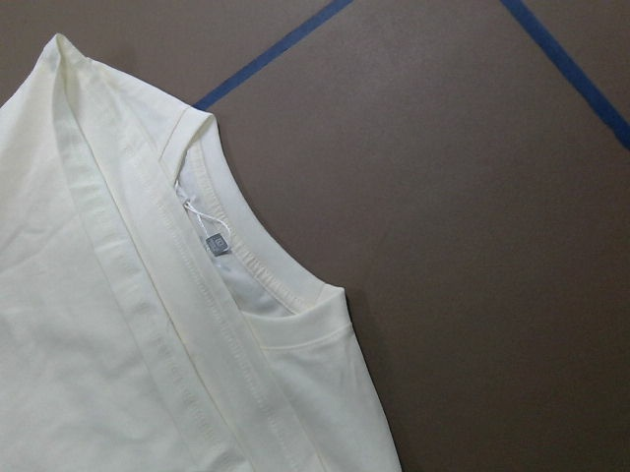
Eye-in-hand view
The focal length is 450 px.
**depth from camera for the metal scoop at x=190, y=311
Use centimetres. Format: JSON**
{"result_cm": null}

